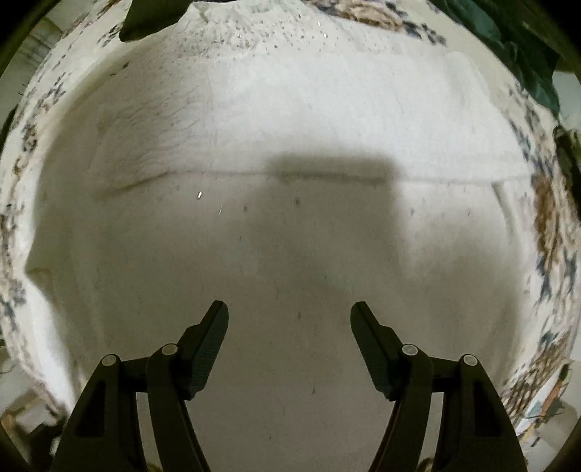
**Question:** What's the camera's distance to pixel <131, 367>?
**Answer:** 2.4 in

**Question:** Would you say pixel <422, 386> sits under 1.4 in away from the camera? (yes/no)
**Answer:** No

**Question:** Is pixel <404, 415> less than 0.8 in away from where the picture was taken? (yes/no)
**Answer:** No

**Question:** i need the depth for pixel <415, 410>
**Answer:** 1.7 in

